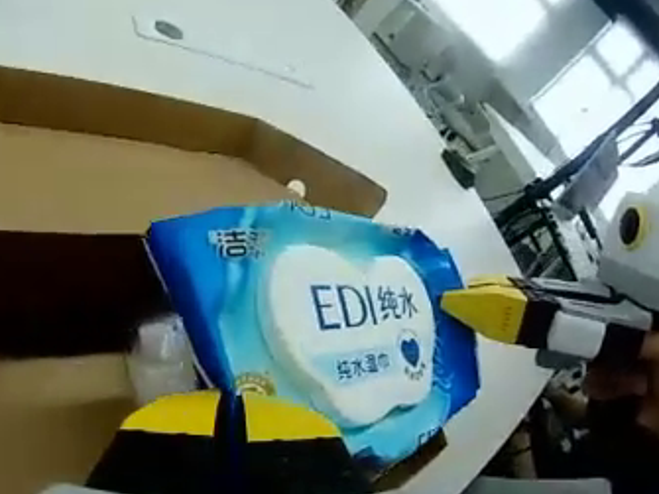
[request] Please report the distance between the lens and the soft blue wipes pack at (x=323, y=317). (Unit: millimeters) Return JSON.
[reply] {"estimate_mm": 149}
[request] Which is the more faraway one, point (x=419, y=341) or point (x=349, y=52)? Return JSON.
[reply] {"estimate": "point (x=349, y=52)"}
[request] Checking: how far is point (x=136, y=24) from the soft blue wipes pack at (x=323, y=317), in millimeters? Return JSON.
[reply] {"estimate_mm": 436}
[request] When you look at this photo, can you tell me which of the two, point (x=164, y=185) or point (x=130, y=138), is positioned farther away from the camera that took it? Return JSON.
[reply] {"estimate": "point (x=130, y=138)"}
